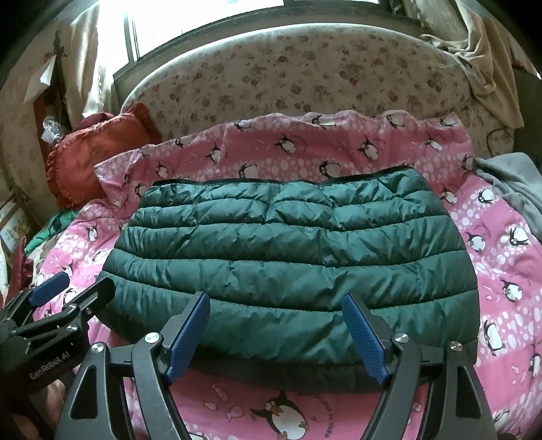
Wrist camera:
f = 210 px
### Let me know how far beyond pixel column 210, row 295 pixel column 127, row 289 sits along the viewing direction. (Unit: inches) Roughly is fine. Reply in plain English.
1 inch, approximately.

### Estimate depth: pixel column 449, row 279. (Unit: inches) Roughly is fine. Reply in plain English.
About 5 inches.

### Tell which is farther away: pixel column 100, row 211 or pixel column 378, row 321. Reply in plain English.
That's pixel column 100, row 211.

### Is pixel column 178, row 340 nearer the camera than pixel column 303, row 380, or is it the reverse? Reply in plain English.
Pixel column 178, row 340 sits closer.

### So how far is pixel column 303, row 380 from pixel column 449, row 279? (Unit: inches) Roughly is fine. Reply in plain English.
About 6 inches.

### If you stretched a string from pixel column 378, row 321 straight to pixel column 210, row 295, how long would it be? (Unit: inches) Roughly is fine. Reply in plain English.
It comes to 5 inches.

